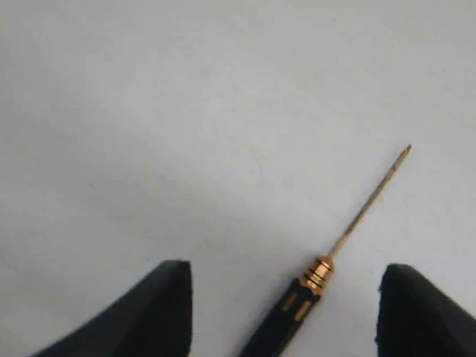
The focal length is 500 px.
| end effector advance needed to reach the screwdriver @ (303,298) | 13.6 cm. |
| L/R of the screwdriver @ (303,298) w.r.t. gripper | Right. |
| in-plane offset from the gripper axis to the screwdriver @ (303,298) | Right by 1.3 cm, down by 9.1 cm. |
